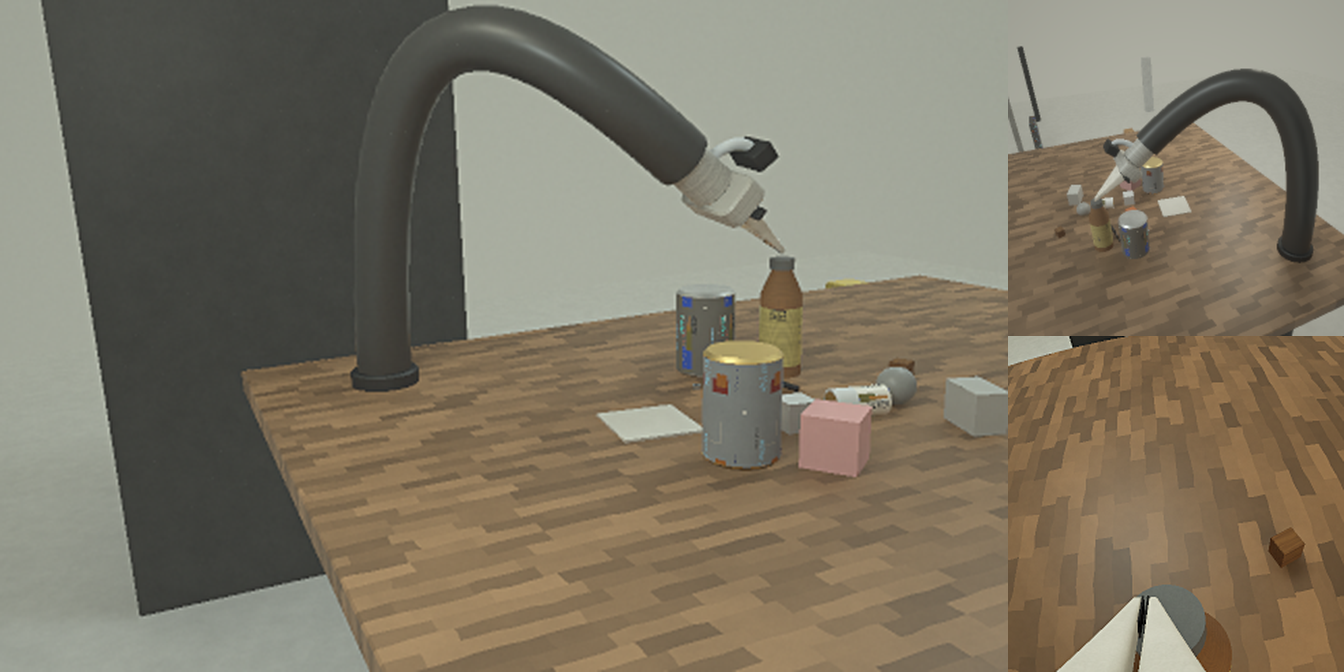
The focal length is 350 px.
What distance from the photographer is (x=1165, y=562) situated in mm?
313

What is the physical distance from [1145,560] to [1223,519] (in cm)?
8.4

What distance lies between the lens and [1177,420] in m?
0.449

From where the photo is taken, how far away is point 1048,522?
36.1cm

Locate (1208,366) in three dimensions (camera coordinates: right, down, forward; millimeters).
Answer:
(52, -221, 538)

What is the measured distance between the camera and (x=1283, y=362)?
0.529 metres

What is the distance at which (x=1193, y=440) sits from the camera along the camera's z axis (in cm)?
41.8

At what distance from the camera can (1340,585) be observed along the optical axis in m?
0.276

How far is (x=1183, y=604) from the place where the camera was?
0.127 m

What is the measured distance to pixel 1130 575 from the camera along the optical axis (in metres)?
0.308

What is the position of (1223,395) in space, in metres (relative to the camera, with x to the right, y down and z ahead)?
(0.066, -0.152, 0.477)

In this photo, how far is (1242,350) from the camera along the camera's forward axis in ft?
1.866

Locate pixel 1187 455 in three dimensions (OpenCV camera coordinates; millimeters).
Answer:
(13, -56, 402)

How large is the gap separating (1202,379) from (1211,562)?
1.038ft
